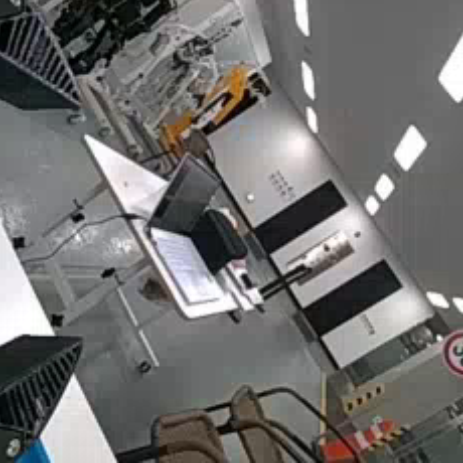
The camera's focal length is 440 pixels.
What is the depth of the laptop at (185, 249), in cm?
121.1
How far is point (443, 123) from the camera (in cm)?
408.3
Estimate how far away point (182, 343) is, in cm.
300.0
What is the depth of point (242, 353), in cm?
420.8
